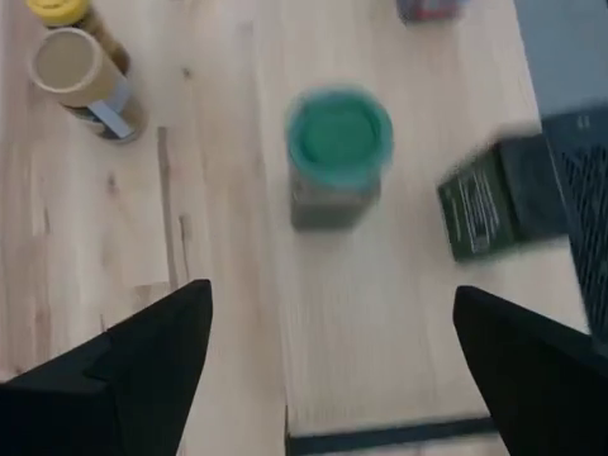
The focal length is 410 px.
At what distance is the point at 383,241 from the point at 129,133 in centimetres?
29.1

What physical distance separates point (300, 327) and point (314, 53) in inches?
7.52

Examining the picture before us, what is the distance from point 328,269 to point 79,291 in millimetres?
276

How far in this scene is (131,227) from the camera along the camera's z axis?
41.3 cm

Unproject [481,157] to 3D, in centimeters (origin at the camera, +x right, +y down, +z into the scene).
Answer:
(9.3, -3.7, 21.7)

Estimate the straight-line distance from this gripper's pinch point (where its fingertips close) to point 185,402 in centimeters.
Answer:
4.4

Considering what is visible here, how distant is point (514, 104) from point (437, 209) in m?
0.097

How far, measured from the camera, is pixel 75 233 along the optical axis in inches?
16.17

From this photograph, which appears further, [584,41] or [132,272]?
[584,41]

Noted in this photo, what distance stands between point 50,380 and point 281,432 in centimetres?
36.5

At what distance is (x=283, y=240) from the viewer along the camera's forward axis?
26.7cm

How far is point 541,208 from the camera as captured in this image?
0.191 m

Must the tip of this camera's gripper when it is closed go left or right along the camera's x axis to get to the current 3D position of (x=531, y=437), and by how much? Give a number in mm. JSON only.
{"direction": "right", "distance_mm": 35}

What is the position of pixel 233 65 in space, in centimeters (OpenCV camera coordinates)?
(-7.8, -17.9, 45.2)

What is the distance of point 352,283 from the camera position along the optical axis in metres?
0.263

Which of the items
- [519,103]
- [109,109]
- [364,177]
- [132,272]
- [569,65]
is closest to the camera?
[364,177]

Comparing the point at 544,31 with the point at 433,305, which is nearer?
the point at 433,305

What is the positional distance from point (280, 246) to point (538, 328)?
0.196m

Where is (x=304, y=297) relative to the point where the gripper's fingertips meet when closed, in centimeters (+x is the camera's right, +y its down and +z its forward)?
(-0.8, 2.4, 15.1)

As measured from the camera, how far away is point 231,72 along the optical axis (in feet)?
1.476

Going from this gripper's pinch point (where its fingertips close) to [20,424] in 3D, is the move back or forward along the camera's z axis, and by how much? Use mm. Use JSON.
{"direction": "back", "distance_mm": 68}

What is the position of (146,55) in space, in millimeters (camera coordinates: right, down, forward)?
(-175, -191, 451)

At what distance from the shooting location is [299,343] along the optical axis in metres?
0.255

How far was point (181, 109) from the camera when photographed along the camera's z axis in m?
0.440

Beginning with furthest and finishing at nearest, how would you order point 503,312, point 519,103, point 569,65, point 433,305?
1. point 569,65
2. point 519,103
3. point 433,305
4. point 503,312

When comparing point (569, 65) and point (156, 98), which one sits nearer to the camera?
point (156, 98)

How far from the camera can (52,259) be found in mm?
405
